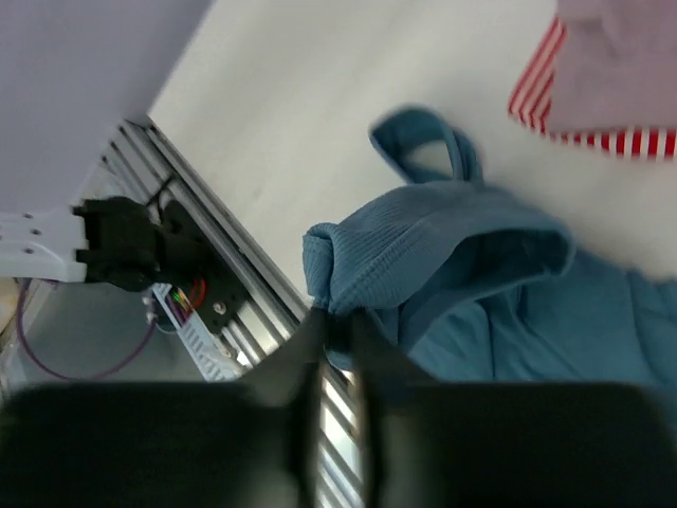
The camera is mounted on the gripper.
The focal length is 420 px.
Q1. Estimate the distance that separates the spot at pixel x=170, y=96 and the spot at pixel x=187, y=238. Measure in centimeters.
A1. 25.5 cm

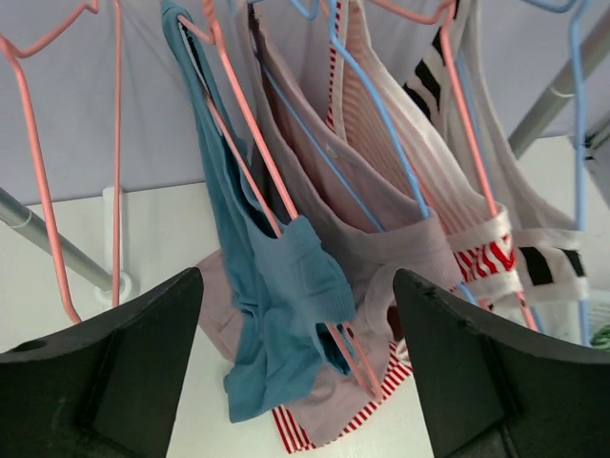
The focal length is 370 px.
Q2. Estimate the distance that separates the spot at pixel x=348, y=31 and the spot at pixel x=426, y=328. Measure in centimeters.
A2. 30.1 cm

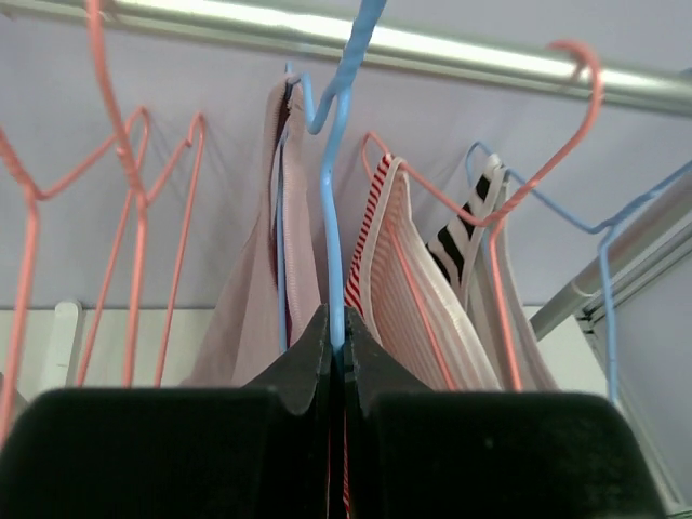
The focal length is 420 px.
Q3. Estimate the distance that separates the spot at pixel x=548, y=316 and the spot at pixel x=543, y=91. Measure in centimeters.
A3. 25.9 cm

